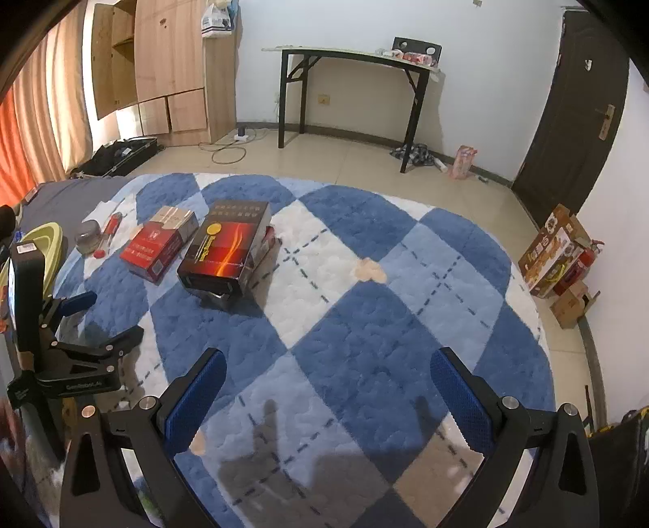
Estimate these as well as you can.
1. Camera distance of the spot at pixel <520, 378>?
18.8 centimeters.
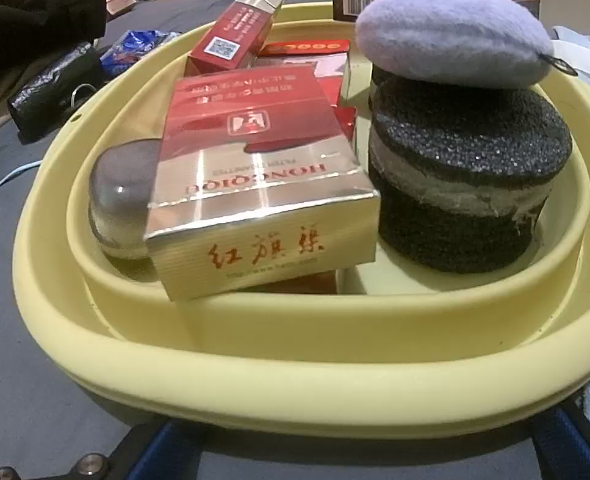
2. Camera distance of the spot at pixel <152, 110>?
18.1 centimeters.
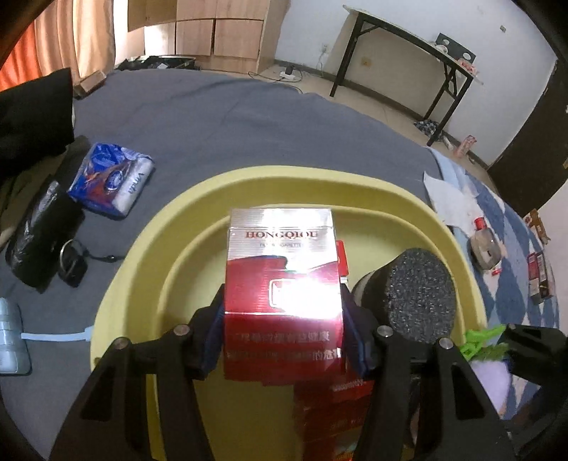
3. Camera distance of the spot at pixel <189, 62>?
103.2 centimeters.
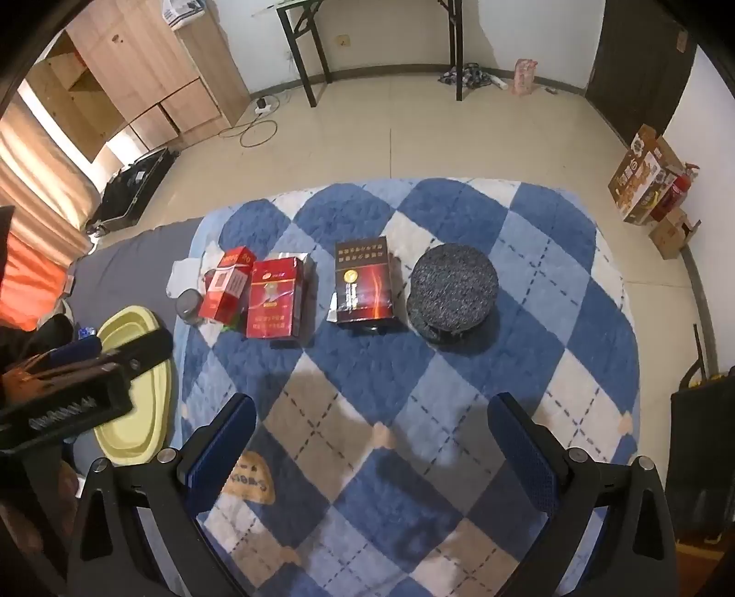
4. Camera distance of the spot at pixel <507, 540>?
24.3 centimeters.
